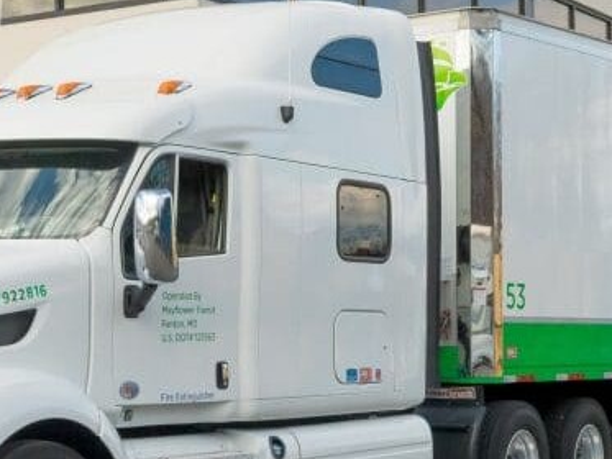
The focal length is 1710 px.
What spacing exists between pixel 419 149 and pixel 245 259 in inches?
86.7

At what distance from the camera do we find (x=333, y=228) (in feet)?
35.2

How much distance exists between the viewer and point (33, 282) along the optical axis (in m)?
8.66

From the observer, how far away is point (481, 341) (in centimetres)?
1186

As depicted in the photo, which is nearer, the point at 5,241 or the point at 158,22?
the point at 5,241

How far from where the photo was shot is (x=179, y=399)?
9.48 m

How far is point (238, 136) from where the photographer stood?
32.8 ft

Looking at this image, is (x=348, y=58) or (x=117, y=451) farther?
(x=348, y=58)

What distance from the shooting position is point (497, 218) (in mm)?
11921

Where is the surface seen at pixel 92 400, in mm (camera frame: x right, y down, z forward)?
(-1105, 890, 8878)

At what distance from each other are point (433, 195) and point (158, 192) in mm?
3414

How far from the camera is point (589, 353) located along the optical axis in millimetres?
12911

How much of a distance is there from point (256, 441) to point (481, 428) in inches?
102

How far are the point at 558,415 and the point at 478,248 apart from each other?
1.85m

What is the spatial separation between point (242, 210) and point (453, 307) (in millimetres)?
2584

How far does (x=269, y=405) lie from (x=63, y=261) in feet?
6.07

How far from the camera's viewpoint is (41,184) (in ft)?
30.5

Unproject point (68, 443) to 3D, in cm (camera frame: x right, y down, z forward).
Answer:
(-123, 111, 883)

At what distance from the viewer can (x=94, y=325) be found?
895 centimetres

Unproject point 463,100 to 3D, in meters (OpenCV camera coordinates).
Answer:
(1.11, -0.91, 12.06)
